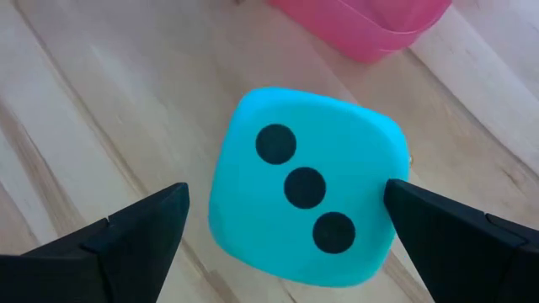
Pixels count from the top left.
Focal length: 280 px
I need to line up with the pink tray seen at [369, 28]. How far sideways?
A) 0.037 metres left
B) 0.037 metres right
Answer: B) 0.037 metres right
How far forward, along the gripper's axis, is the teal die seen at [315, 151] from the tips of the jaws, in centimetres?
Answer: 1.1 centimetres
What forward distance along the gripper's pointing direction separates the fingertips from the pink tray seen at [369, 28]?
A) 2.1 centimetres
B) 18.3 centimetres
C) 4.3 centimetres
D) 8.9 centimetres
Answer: C) 4.3 centimetres
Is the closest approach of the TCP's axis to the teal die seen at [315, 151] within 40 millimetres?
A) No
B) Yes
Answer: B) Yes
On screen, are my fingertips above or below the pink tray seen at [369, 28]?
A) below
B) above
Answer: A) below
